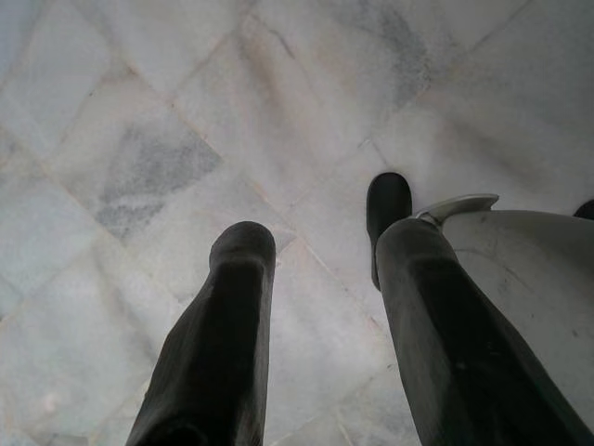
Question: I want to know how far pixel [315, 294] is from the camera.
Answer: 62.7 cm, roughly.

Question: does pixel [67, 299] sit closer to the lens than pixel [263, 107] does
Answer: No.

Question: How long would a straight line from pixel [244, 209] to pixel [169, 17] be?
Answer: It comes to 32.4 cm.

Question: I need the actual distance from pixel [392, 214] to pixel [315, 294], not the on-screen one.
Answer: That's roughly 18.0 cm.

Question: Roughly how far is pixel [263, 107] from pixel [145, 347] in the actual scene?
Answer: Best guess: 46.9 cm.

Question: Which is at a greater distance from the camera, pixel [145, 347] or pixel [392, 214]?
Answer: Pixel [145, 347], by depth.

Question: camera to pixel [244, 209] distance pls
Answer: Its depth is about 62.5 cm.

